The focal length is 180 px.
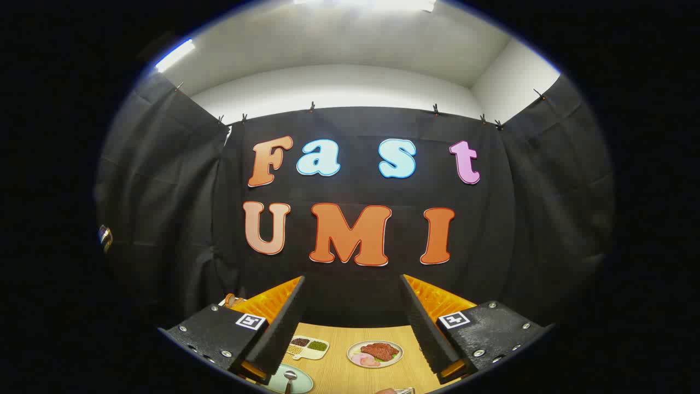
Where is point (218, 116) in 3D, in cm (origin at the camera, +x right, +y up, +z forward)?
(-104.0, 76.2, 89.8)

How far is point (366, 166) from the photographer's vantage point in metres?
0.770

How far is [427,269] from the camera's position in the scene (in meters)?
0.699

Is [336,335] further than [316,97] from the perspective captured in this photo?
No

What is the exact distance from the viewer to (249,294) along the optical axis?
74.1cm

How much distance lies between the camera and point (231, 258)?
0.767 m

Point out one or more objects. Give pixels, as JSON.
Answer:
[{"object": "pale green plate", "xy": [299, 381]}, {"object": "wooden table", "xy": [339, 372]}, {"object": "wire cutlery holder", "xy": [406, 390]}]

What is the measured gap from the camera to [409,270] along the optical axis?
703 mm

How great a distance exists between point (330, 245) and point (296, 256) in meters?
0.171

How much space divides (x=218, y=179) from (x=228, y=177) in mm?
78

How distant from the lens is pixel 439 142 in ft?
2.534

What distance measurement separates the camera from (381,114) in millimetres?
822

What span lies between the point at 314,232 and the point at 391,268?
379 millimetres

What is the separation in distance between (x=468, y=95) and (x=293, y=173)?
4.552 ft

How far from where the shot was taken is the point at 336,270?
2.367ft

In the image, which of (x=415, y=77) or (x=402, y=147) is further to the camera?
(x=415, y=77)

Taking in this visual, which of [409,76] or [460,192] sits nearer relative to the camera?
[460,192]

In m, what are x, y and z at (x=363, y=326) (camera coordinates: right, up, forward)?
(0.041, -0.686, 0.676)
